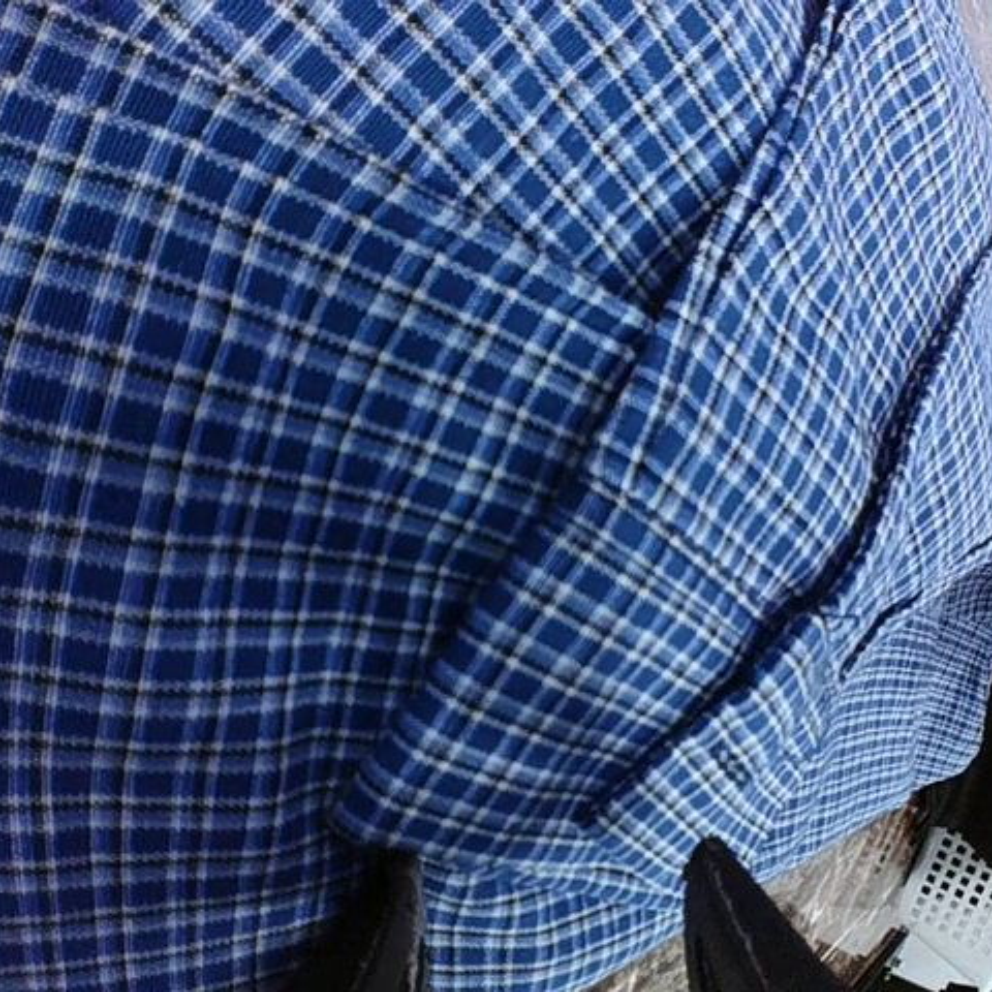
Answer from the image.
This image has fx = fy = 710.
How far does the hand need to go straight ahead to be even with the cloth at x=482, y=439?
Answer: 0.8 cm
How far to the side of the end effector does the cloth at x=482, y=439 lie?
Answer: left: 0.9 cm
Please tell me how far I should go up or down in the tool frame to center on the cloth at x=482, y=439.
[A] up: 6.2 cm [B] down: 6.2 cm
Answer: A
